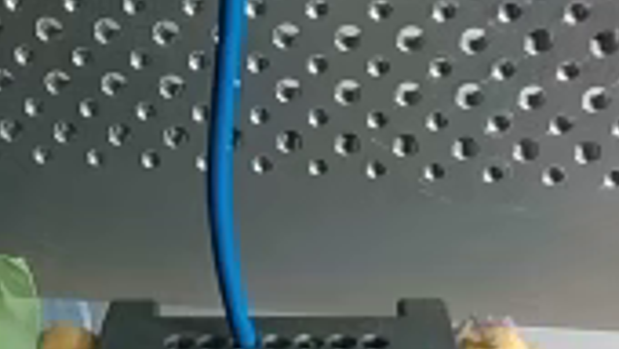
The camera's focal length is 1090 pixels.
[INFO] larger camera distance point 132,256 or point 446,41: point 132,256
[INFO] point 249,154 depth estimate: 15.0in
[INFO] point 136,267 distance from lens: 16.3in
[INFO] distance from camera to point 242,245: 15.9in
[INFO] point 314,212 depth: 15.5in
[INFO] depth at point 482,267: 15.7in
[INFO] est. distance point 132,256 to point 249,154: 2.6in
